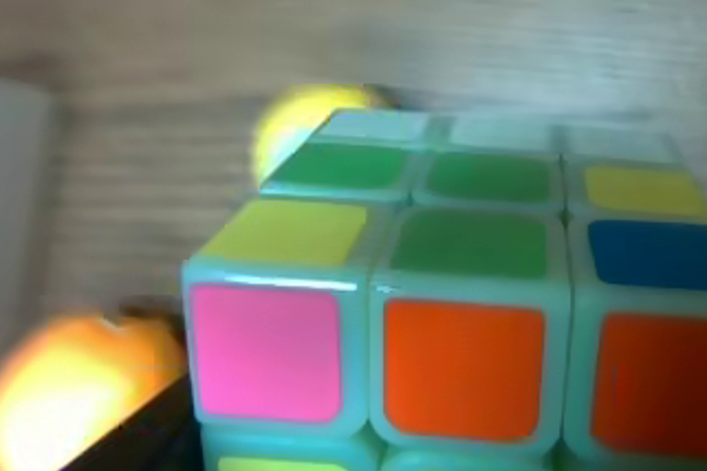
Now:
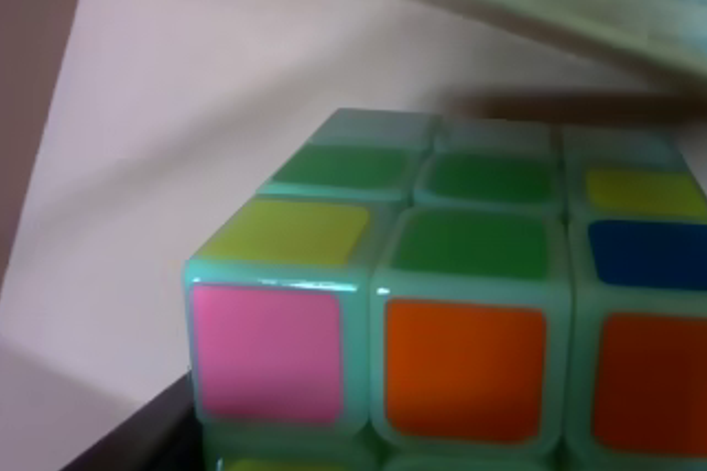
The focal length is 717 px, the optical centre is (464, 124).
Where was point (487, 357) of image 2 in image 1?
moved
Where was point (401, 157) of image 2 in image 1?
on the gripper
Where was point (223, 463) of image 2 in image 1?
on the gripper
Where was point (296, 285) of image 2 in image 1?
moved
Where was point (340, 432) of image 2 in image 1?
moved
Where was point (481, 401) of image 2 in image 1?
moved
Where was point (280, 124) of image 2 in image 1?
out of view
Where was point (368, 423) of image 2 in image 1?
moved
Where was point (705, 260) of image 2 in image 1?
on the gripper
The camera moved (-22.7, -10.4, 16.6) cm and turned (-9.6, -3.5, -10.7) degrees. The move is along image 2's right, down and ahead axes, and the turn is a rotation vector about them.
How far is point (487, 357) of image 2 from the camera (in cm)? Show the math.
Same point in image 1: it moved, so can't triangulate
Estimated depth: about 6.6 cm
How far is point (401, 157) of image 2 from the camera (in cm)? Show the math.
Same point in image 1: it moves with the camera, so can't triangulate
Estimated depth: about 9.4 cm
